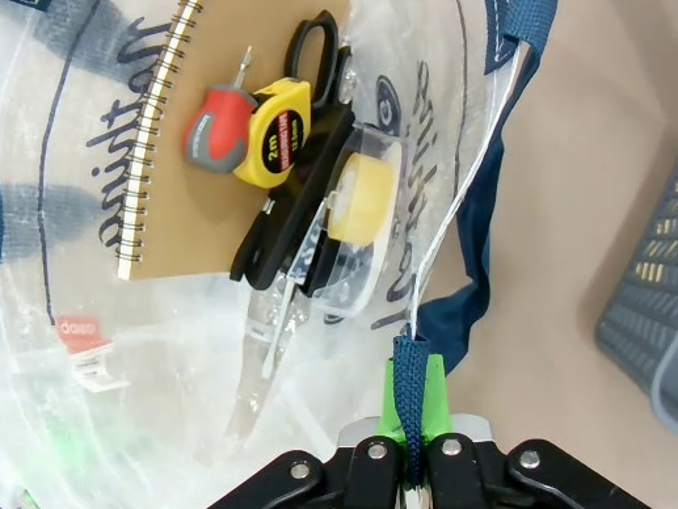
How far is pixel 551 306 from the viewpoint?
32.9 centimetres

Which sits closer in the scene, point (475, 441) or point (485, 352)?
point (475, 441)

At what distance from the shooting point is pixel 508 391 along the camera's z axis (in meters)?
0.332

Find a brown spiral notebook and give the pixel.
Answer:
(196, 222)

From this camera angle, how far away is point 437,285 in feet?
1.116

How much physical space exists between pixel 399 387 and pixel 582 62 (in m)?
0.331

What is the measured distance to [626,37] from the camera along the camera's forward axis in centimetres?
32.1

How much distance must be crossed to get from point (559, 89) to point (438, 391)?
300 millimetres

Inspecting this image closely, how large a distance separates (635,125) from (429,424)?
0.327 m

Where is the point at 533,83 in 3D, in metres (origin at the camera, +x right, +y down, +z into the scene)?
(0.150, -0.133, 0.334)

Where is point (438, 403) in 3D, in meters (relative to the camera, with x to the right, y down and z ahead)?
(0.027, 0.040, 0.124)

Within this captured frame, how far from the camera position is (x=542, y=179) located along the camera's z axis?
33.2cm

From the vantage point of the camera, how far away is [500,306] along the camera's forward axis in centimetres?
33.4

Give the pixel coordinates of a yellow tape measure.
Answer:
(276,137)

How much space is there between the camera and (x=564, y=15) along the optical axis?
1.089 feet

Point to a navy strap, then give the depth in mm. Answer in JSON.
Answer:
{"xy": [412, 400], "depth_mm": 121}

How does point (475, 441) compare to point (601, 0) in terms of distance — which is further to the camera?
point (601, 0)

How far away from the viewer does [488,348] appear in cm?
33.5

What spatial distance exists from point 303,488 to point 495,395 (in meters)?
0.275
